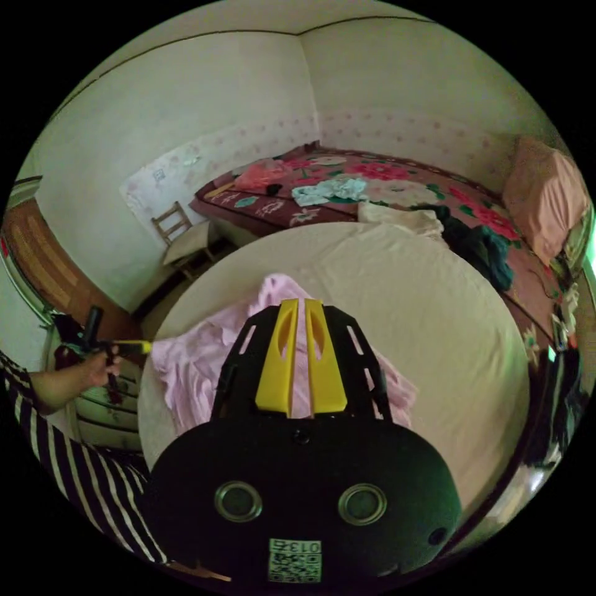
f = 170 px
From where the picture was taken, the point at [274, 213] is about 794 mm away.
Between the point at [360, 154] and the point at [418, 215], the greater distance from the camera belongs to the point at [360, 154].
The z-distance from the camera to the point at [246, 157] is 1411 mm.
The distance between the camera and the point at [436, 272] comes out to 370 mm.
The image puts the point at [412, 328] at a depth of 311 mm.
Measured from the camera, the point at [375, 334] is 320 mm away.
